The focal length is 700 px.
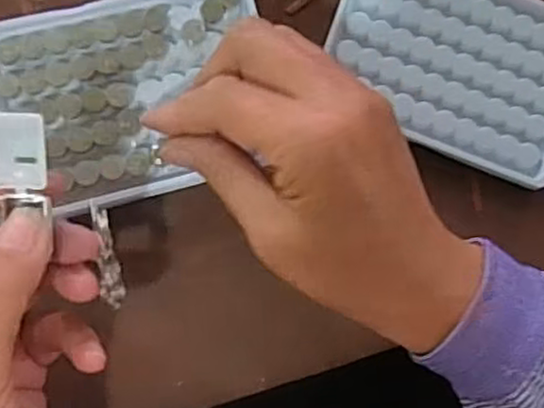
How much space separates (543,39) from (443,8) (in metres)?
0.06

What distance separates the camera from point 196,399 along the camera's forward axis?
33.4 cm

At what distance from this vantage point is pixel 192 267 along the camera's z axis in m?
0.34

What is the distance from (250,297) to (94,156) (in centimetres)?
9.9

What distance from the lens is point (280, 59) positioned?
0.27 meters

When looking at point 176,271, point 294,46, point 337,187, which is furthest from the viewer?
point 176,271

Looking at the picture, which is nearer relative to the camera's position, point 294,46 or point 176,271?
point 294,46

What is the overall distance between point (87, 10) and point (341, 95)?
0.15 m

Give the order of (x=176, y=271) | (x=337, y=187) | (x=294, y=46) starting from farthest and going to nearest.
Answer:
(x=176, y=271)
(x=294, y=46)
(x=337, y=187)

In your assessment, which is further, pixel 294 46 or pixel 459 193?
pixel 459 193

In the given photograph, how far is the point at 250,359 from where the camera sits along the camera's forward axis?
339 mm

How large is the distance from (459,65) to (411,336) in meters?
0.15

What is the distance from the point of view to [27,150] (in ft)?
0.86

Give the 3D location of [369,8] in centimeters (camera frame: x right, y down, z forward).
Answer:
(5.1, -9.9, 36.1)

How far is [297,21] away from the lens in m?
0.36

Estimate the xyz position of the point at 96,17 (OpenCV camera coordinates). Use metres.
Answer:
(-0.083, -0.088, 0.344)

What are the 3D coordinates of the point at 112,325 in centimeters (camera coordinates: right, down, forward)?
(-7.6, 5.9, 33.5)

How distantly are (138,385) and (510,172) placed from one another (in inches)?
8.39

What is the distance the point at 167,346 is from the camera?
335mm

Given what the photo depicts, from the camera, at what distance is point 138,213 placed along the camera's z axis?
34.5 centimetres

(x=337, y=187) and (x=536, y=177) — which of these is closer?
(x=337, y=187)

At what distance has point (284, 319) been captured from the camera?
0.34 metres

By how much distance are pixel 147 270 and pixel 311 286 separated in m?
0.10
